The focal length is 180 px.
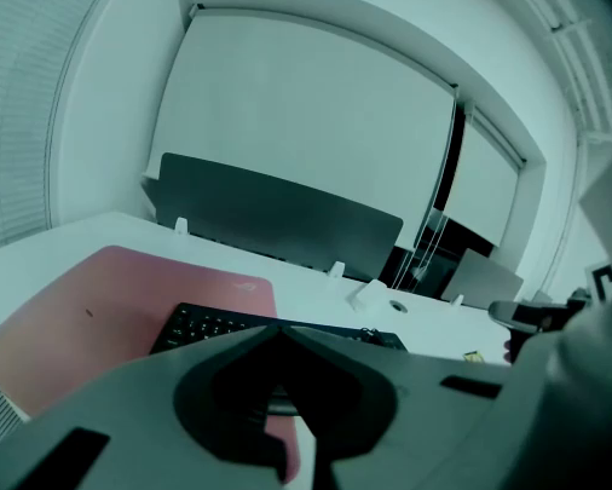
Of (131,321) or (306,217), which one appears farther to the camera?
(306,217)

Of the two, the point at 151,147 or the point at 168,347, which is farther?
the point at 151,147

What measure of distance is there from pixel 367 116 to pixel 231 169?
0.563m

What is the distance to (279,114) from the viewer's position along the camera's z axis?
58.4 centimetres

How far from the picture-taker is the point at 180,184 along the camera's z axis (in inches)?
18.09

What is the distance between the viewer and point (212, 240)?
545 mm

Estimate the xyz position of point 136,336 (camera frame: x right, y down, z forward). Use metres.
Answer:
(-0.236, 0.137, 0.179)

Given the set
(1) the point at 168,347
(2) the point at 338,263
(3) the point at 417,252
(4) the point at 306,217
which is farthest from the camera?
(3) the point at 417,252

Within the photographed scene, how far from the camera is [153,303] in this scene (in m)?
0.245

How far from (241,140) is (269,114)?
14.6cm

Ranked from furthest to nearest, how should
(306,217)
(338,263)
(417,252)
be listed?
(417,252), (338,263), (306,217)

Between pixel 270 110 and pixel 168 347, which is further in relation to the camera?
pixel 270 110

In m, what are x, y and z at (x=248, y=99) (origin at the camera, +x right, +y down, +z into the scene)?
(-0.198, -0.547, 0.548)

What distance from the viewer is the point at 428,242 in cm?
93.4

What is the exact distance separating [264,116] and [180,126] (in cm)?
34.3

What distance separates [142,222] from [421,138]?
115.9cm

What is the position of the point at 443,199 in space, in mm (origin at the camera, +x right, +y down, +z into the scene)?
(730, -231, 860)

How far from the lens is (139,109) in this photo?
43.3 centimetres

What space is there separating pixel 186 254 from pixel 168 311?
0.218 metres

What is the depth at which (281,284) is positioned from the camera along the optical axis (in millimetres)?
464

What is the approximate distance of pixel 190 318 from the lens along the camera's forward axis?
232mm

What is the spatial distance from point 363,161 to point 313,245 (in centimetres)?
40.2

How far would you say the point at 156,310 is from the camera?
0.776 feet
